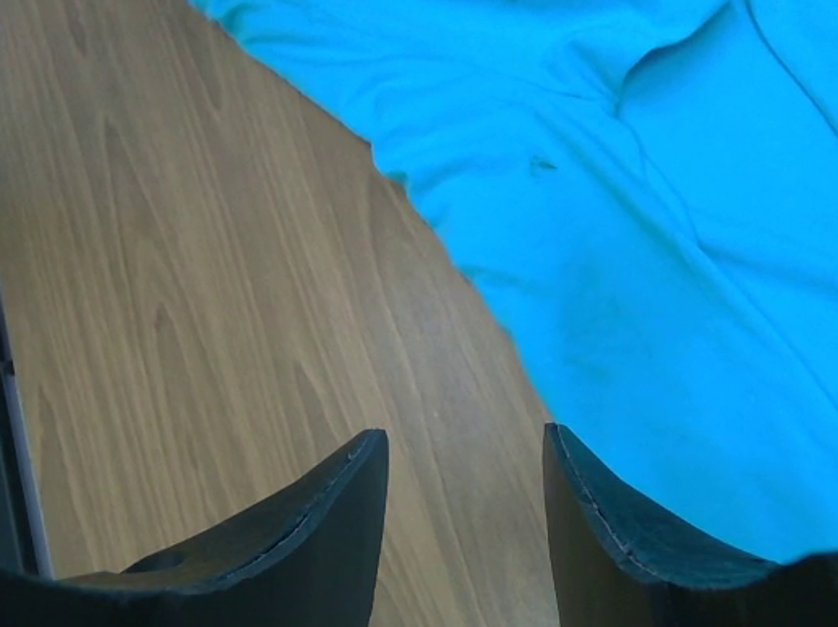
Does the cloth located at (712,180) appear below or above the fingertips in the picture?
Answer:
above
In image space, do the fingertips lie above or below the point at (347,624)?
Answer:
above
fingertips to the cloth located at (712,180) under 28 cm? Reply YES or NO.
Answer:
YES
